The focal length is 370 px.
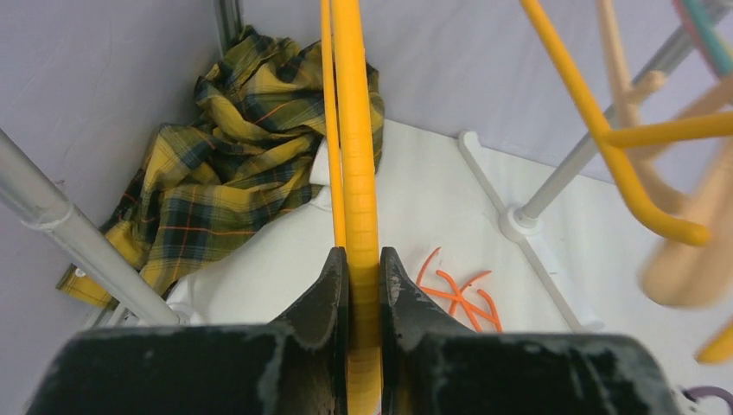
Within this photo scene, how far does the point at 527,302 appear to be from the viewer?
0.509 metres

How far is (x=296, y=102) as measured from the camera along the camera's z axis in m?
0.484

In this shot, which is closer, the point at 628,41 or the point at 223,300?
the point at 223,300

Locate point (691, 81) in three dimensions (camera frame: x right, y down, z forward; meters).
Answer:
(0.440, -0.174, 0.509)

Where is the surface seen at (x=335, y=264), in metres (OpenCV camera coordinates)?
(-0.012, 0.018, 0.120)

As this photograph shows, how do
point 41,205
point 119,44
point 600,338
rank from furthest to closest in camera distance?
point 119,44, point 41,205, point 600,338

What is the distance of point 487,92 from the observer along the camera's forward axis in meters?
0.590

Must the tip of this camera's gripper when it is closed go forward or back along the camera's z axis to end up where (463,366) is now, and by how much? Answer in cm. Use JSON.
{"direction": "back", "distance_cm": 11.5}

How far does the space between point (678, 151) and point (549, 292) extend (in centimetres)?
33.2

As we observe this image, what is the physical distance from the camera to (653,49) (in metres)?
0.489

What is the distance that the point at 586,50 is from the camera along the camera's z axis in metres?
0.508

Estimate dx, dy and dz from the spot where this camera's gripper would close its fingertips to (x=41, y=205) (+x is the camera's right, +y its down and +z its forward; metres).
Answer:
(-0.175, -0.020, 0.048)

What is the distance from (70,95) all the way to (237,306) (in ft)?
0.896

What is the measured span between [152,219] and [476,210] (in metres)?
0.450

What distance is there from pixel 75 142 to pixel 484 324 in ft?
1.645

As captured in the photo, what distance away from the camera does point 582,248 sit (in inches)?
22.62

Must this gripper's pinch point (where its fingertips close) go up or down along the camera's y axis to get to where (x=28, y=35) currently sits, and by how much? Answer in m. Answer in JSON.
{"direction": "up", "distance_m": 0.157}

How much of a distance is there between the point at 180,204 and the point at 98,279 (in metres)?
0.196

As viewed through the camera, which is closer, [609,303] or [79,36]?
[79,36]

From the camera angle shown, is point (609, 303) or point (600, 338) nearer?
point (600, 338)

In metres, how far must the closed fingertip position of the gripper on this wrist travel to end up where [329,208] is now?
0.389

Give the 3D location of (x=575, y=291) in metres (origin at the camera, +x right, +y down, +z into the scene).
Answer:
(0.278, 0.114, 0.509)

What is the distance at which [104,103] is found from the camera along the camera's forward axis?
0.389 metres

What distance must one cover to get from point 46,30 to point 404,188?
44.1cm

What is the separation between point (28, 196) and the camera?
0.624ft

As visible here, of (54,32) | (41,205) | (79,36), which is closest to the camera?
(41,205)

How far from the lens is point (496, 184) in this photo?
0.598 meters
